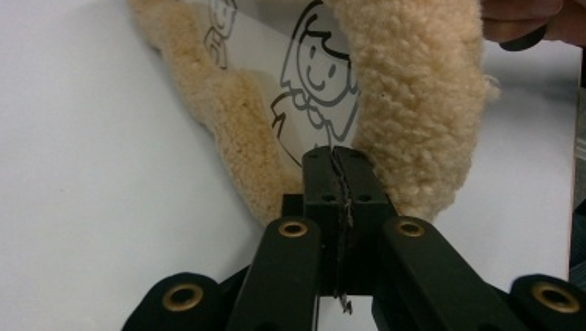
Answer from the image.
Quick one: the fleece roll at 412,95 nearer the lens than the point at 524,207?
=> Yep.
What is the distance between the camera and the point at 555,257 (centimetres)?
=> 16.0 centimetres.
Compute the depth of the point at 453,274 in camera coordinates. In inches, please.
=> 2.3 inches.
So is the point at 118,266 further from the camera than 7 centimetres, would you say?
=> Yep.
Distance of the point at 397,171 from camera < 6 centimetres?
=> Nope.
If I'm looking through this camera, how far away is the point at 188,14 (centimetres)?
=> 21.4 centimetres.
